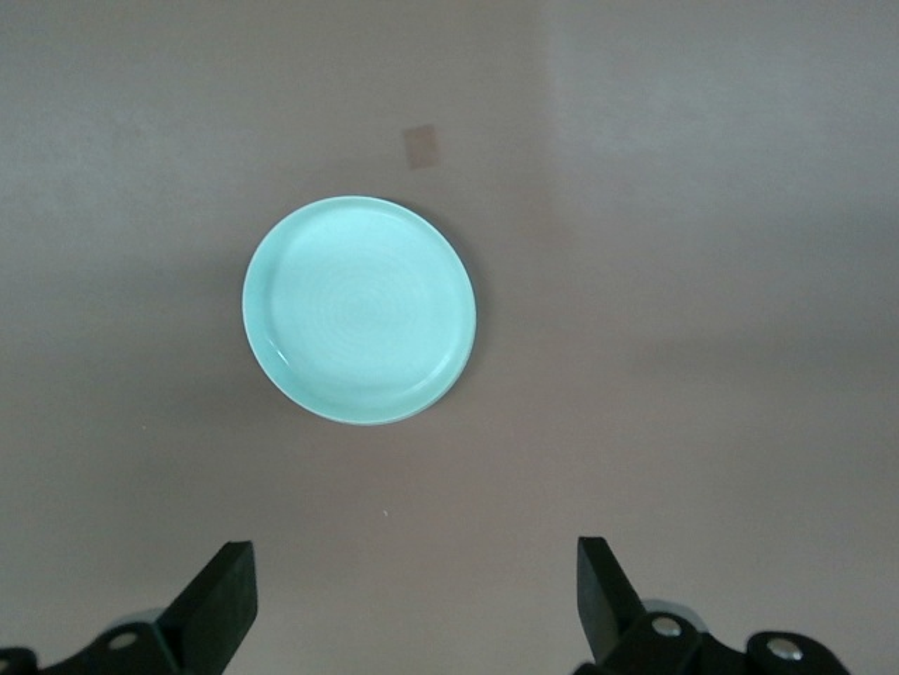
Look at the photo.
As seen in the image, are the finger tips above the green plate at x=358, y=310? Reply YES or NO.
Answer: NO.
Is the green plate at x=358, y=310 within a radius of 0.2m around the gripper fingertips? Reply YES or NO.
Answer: NO.
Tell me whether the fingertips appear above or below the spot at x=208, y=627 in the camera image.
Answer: Above.
